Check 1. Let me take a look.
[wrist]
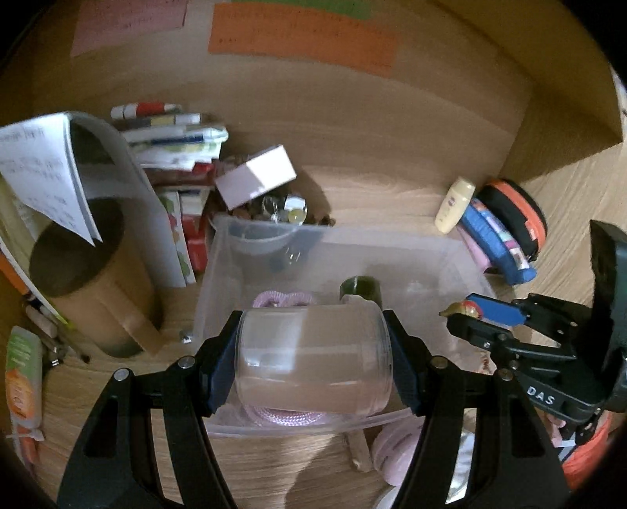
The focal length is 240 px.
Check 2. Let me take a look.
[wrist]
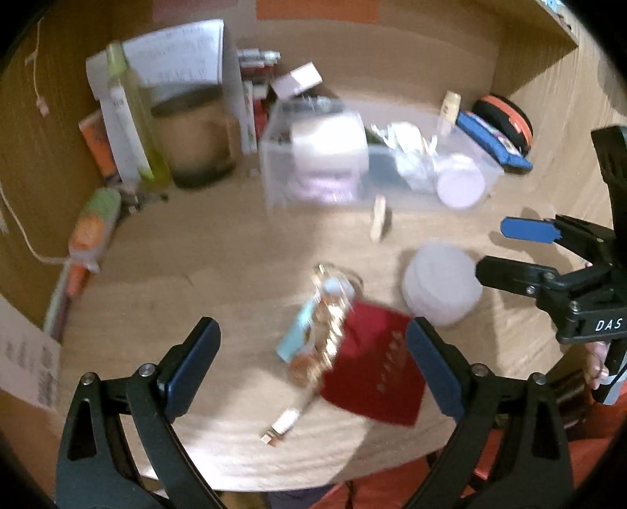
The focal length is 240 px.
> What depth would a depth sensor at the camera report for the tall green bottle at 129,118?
7.2 inches
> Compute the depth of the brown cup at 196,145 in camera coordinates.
8.8 inches
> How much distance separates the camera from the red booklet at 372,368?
5.0 inches
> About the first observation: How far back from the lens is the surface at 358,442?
5.2 inches
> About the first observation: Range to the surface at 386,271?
10.4 inches
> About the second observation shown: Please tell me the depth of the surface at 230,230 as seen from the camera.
8.9 inches
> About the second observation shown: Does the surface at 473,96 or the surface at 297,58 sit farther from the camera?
the surface at 473,96
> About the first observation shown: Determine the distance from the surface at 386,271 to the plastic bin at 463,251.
3.7 inches
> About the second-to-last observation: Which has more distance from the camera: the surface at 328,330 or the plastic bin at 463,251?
the plastic bin at 463,251
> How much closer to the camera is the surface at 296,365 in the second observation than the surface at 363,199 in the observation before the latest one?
8.8 inches
